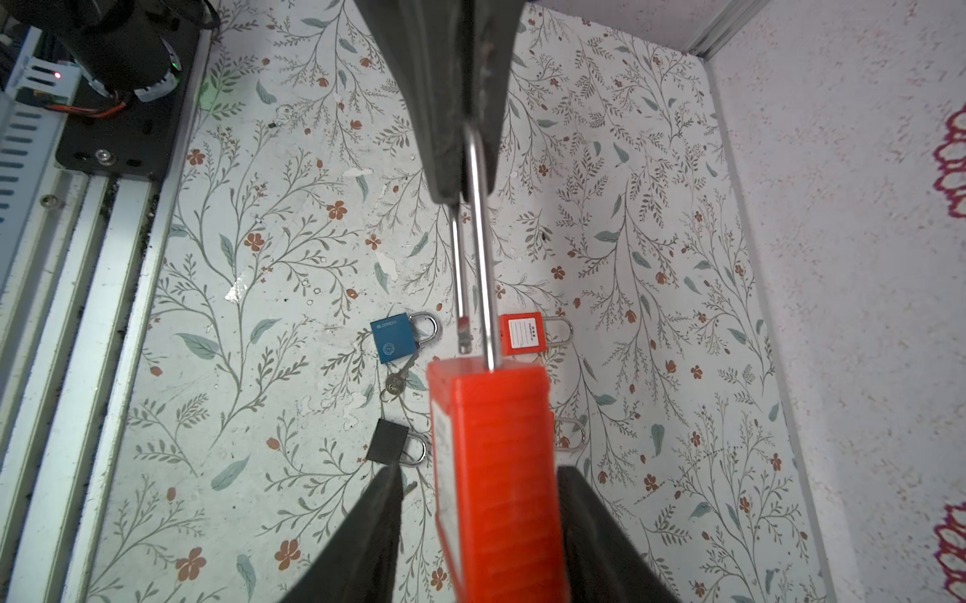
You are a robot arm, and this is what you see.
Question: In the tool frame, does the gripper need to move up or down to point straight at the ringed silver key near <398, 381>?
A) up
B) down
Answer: B

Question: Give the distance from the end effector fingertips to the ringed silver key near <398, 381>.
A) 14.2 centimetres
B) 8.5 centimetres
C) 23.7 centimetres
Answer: C

